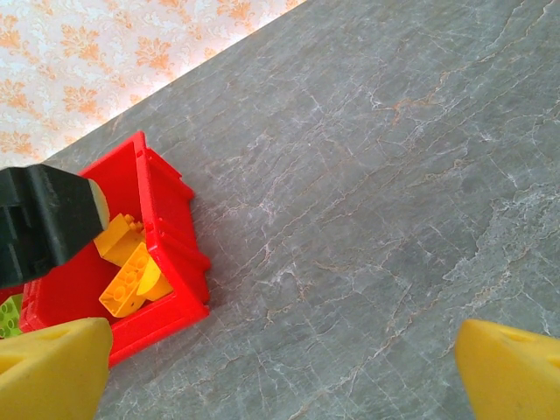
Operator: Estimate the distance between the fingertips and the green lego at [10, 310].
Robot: 13.1 inches.
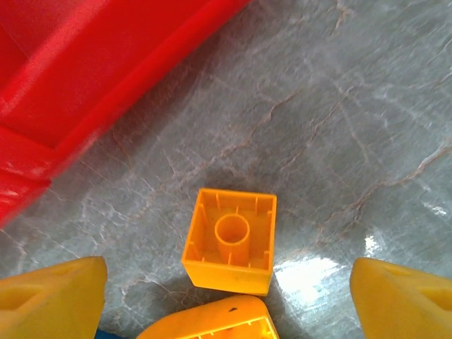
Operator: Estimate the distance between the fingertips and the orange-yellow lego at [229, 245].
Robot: 0.4 inches.
